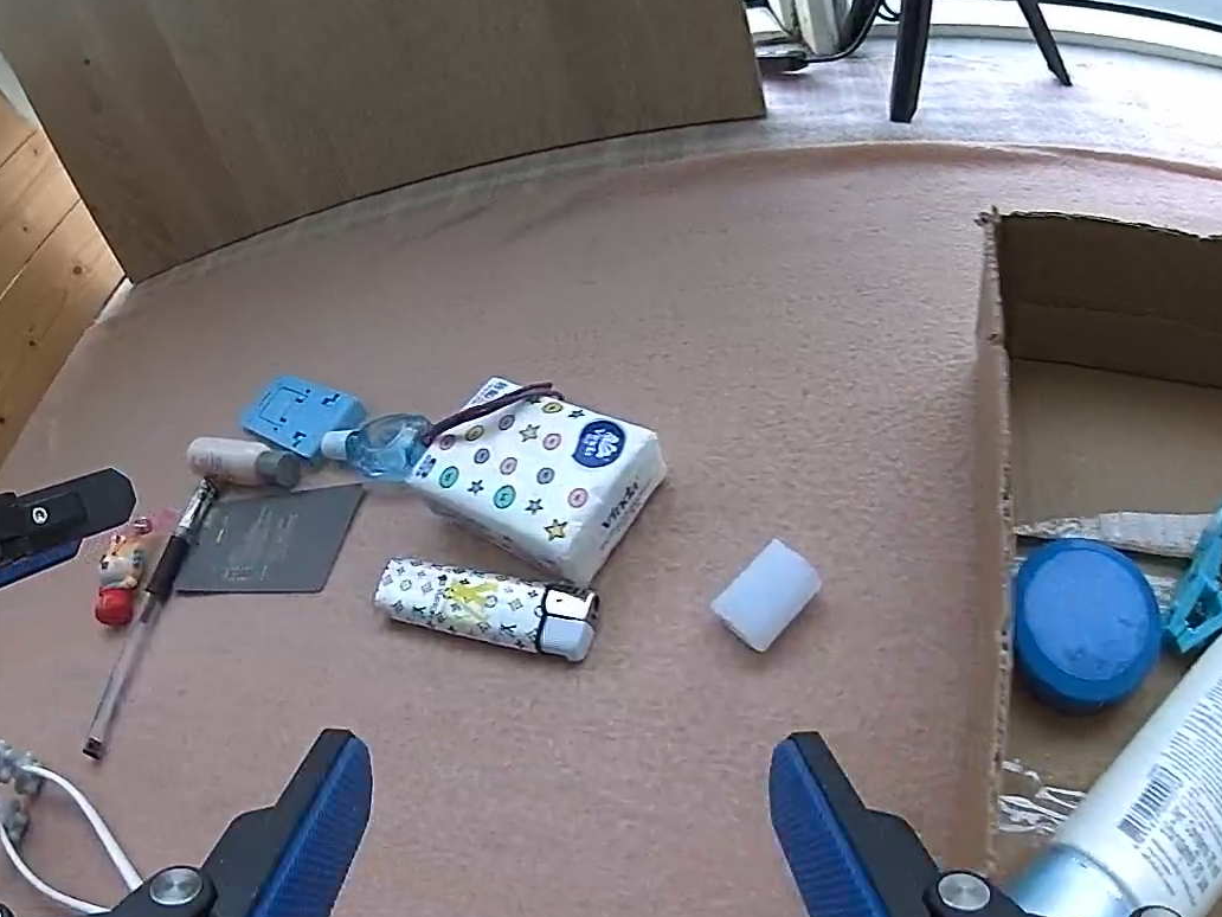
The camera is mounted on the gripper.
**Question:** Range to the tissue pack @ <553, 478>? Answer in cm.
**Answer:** That's 23.3 cm.

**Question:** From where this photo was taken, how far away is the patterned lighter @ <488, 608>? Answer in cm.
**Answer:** Around 23.7 cm.

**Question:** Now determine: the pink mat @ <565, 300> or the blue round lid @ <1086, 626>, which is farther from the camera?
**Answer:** The pink mat is the farther one.

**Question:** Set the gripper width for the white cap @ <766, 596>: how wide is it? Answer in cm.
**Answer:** 2.2 cm, roughly.

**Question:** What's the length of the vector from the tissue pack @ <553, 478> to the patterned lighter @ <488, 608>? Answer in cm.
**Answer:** Somewhere around 4.7 cm.

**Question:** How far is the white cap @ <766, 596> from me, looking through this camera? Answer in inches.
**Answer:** The camera is 8.2 in from the white cap @ <766, 596>.

